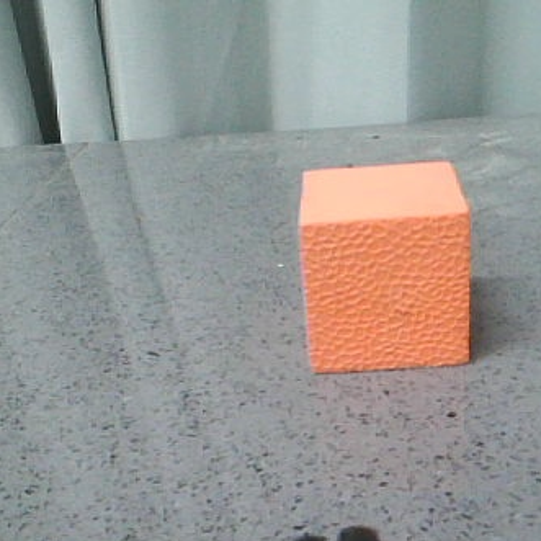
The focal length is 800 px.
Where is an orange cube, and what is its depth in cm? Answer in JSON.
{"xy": [388, 265], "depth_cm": 28.0}
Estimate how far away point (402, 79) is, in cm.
61.3
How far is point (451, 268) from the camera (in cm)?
28.1
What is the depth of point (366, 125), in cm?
62.7
